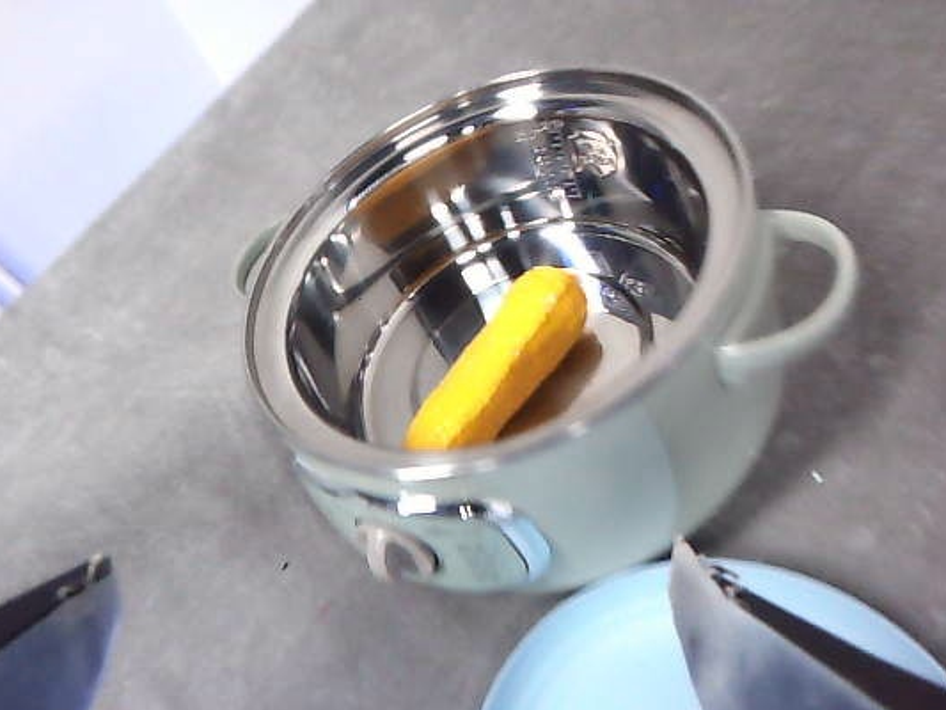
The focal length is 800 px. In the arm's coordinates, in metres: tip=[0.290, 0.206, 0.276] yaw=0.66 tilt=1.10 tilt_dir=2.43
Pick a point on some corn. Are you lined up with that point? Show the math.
Corn: at (497, 355)
Where the gripper would land if lowered straight down: below the picture
Gap right in the picture ≈ -0.014 m
Gap up in the picture ≈ 0.211 m
Picture right, in the arm's axes = (cos(yaw), sin(yaw)) = (cos(0.66), sin(0.66)) = (0.790, 0.613)
Picture up, in the arm's axes = (-sin(yaw), cos(yaw)) = (-0.613, 0.790)
Move = gap right × picture right + gap up × picture up = -0.014 × (0.790, 0.613) + 0.211 × (-0.613, 0.790) = (-0.140, 0.158) m
Goal = tip + move = (0.290, 0.206) + (-0.140, 0.158) = (0.150, 0.364) m
Distance to move = √((-0.140)² + 0.158²) = 0.211 m
Lined up (within 0.02 m)? 0.211 ≥ 0.02, so no
